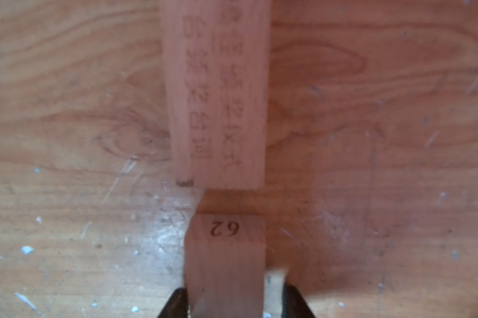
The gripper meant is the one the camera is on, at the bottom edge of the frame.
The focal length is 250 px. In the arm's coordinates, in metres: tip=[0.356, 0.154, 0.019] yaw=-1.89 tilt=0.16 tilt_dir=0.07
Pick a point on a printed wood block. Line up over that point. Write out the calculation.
Printed wood block: at (215, 55)
Where the gripper would land: (238, 302)
Offset right in the picture ≈ -0.005 m
Offset up in the picture ≈ 0.080 m
Picture right, in the arm's axes = (cos(yaw), sin(yaw)) = (cos(-1.89), sin(-1.89)) = (-0.314, -0.949)
Picture up, in the arm's axes = (-sin(yaw), cos(yaw)) = (0.949, -0.314)
Move = offset right × picture right + offset up × picture up = -0.005 × (-0.314, -0.949) + 0.080 × (0.949, -0.314) = (0.077, -0.020) m
New position = tip + move = (0.356, 0.154) + (0.077, -0.020) = (0.433, 0.134) m
Distance to move = √(0.077² + (-0.020)²) = 0.080 m
Lined up before moving (within 0.02 m)? 0.080 ≥ 0.02, so no
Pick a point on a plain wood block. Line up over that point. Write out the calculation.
Plain wood block: at (225, 253)
Where the gripper would land: (238, 302)
Offset right in the picture ≈ -0.003 m
Offset up in the picture ≈ 0.029 m
Picture right, in the arm's axes = (cos(yaw), sin(yaw)) = (cos(-1.89), sin(-1.89)) = (-0.314, -0.949)
Picture up, in the arm's axes = (-sin(yaw), cos(yaw)) = (0.949, -0.314)
Move = offset right × picture right + offset up × picture up = -0.003 × (-0.314, -0.949) + 0.029 × (0.949, -0.314) = (0.028, -0.006) m
New position = tip + move = (0.356, 0.154) + (0.028, -0.006) = (0.384, 0.148) m
Distance to move = √(0.028² + (-0.006)²) = 0.029 m
Lined up before moving (within 0.02 m)? 0.029 ≥ 0.02, so no
